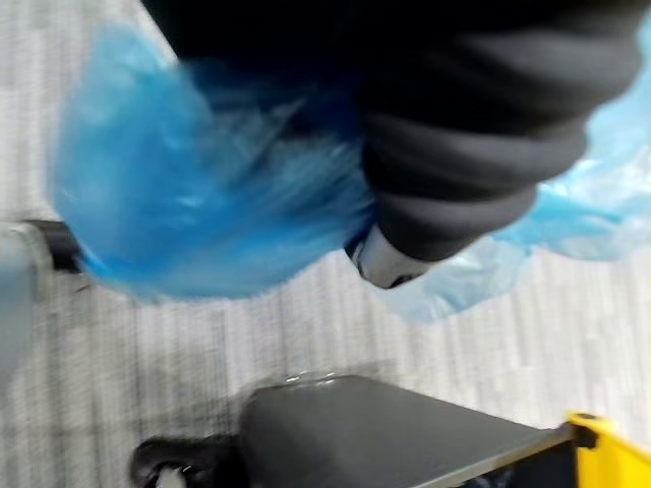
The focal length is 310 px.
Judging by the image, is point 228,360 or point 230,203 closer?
point 230,203

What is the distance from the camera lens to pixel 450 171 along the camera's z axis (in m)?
0.054

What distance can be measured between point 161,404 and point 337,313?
1.071 ft

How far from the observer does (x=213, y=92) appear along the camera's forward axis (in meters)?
0.064

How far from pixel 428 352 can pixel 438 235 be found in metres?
0.709

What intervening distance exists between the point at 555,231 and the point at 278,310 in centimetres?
50.0

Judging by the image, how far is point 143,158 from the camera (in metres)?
0.078

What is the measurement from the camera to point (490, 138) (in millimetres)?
49

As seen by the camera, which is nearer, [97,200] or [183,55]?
[183,55]

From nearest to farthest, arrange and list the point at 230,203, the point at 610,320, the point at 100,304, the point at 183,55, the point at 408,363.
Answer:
the point at 183,55 < the point at 230,203 < the point at 100,304 < the point at 408,363 < the point at 610,320

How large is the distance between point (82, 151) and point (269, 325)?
49.6 centimetres

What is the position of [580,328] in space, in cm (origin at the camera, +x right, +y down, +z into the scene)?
(79.9, 24.6, 100.5)

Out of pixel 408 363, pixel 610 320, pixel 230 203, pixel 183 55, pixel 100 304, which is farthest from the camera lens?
pixel 610 320

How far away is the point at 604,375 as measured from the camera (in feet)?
3.396

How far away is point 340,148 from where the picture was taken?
0.075 meters

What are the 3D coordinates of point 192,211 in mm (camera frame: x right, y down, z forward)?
(-39, -11, 85)

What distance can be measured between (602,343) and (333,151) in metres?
1.384

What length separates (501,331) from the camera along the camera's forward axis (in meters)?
0.833

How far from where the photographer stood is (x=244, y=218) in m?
0.086

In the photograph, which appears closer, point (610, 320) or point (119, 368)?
point (119, 368)

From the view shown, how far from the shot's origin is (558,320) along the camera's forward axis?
0.957 meters

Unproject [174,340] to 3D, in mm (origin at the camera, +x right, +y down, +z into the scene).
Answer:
(-255, 138, 489)

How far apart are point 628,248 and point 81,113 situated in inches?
7.59
